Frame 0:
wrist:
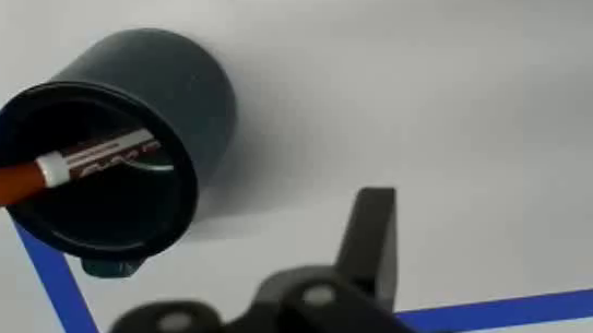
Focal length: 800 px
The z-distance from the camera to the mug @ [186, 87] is seventeen inches.
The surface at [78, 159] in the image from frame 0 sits seventeen inches from the camera.
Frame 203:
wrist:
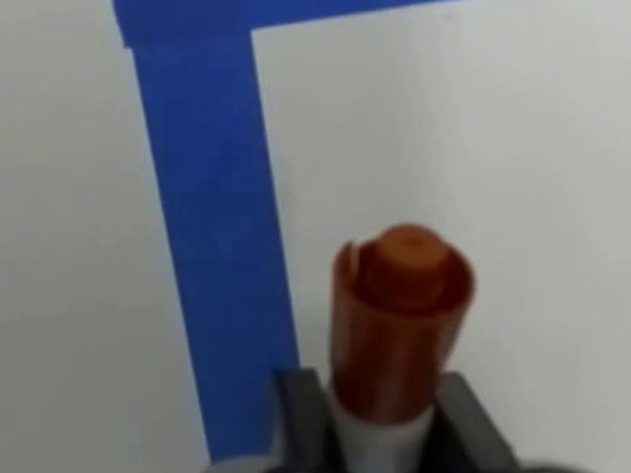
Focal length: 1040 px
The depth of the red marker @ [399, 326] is five inches.
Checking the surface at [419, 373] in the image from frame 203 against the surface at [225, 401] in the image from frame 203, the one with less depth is the surface at [419, 373] in the image from frame 203.
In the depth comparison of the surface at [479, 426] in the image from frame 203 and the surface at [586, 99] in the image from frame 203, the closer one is the surface at [479, 426] in the image from frame 203.
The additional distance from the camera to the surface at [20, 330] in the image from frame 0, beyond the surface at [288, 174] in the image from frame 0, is four inches.
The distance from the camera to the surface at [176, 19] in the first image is nineteen inches.
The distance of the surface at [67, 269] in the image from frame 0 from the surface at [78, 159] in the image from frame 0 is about six inches.
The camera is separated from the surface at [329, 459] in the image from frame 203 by five inches.
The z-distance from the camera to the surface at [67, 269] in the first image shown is twenty-three inches.
